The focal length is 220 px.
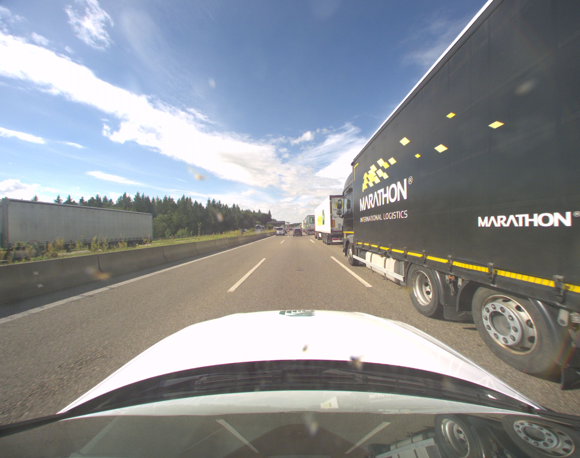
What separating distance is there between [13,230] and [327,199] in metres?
21.0

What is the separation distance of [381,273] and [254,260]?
6.53 meters

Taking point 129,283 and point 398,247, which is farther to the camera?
point 129,283

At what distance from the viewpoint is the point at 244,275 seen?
23.4ft

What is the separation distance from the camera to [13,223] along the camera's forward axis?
544 inches

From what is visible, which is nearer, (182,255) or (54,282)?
(54,282)

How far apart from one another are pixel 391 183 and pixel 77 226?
2380cm

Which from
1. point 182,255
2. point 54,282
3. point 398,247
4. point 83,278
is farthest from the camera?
point 182,255

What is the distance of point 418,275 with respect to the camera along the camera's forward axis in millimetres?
3985

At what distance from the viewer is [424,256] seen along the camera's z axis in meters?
3.79

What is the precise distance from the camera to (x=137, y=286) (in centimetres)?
607

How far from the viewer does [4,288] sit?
4918 mm

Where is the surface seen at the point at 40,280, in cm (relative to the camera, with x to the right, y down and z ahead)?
(-658, 134, 563)

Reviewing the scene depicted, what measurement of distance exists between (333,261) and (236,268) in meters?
4.20

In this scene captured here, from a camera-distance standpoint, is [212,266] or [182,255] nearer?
[212,266]

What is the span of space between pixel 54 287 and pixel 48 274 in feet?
1.23

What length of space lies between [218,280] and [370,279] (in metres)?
4.46

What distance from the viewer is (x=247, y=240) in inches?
1126

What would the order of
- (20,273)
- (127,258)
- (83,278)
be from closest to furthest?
(20,273) → (83,278) → (127,258)

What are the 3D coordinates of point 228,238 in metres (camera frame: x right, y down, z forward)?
(-6.46, 1.07, 21.42)

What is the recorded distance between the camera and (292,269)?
803 cm

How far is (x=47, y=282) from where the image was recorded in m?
5.71

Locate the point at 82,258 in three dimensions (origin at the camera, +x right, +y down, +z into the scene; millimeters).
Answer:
(-6657, 962, 6814)
